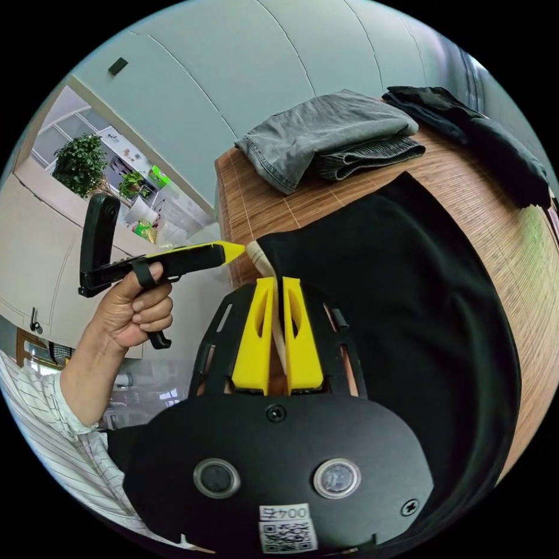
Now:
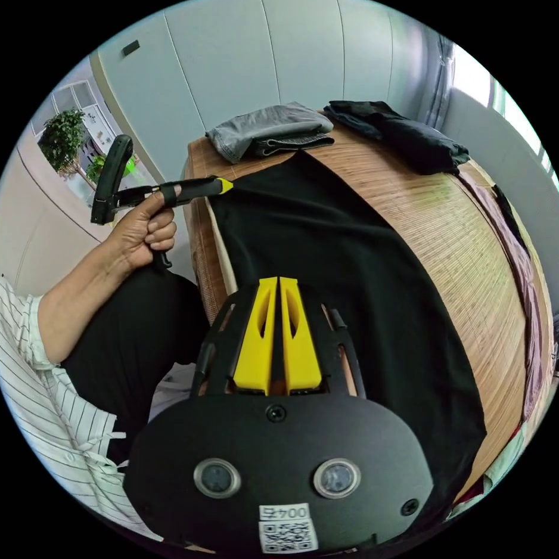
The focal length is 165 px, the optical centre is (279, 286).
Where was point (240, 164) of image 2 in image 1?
[298, 196]
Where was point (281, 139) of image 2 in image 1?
[358, 149]
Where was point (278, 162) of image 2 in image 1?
[363, 193]
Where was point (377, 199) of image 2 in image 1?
[504, 275]
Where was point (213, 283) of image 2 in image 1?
hidden
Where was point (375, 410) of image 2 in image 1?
on the gripper
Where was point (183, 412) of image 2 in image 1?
on the gripper
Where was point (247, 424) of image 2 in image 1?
on the gripper
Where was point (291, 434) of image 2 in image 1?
on the gripper
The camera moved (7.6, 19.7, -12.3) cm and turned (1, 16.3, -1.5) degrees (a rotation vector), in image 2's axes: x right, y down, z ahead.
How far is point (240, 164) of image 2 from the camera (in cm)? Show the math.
In image 1: (298, 196)
Lens distortion: too large to triangulate
Depth by eye ≈ 40.3 cm
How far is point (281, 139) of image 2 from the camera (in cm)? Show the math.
In image 1: (358, 149)
Lens distortion: too large to triangulate
Depth by eye ≈ 38.0 cm
